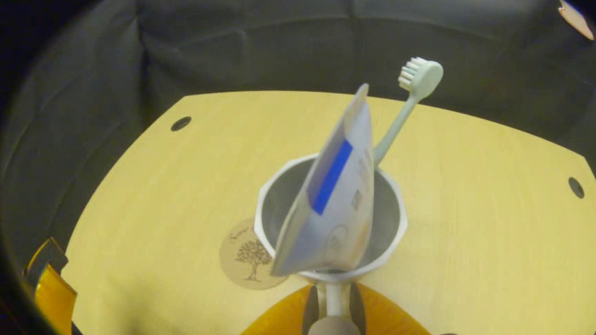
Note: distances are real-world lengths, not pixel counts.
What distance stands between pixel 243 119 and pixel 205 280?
1.023 feet

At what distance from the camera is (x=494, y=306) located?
0.366 ft

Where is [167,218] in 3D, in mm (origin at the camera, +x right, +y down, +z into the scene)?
(-192, 75, 274)

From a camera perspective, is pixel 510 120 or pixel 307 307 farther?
pixel 510 120

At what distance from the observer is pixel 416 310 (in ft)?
0.466

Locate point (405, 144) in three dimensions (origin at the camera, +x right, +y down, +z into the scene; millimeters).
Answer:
(151, -41, 290)

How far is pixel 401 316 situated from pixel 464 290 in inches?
5.45

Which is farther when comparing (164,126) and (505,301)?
(164,126)

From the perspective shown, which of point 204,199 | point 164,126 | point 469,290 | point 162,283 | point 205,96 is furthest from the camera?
point 205,96

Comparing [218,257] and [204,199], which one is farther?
[204,199]

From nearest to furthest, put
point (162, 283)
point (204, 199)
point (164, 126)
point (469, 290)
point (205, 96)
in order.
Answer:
point (469, 290)
point (162, 283)
point (204, 199)
point (164, 126)
point (205, 96)

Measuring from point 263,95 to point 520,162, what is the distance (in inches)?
20.25

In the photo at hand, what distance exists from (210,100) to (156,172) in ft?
0.824

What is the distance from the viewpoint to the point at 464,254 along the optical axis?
0.166 meters

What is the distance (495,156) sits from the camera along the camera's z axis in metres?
0.244

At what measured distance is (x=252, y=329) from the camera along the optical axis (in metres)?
0.075

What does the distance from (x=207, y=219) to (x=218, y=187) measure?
0.181 ft

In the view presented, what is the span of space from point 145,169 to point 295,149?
12.05 inches

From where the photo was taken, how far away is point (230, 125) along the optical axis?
39.7 cm

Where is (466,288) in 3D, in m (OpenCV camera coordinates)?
(0.162, 0.132, 0.140)

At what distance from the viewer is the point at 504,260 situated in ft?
0.466

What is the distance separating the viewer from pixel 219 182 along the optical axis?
0.983 ft

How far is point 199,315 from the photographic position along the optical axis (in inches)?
6.86
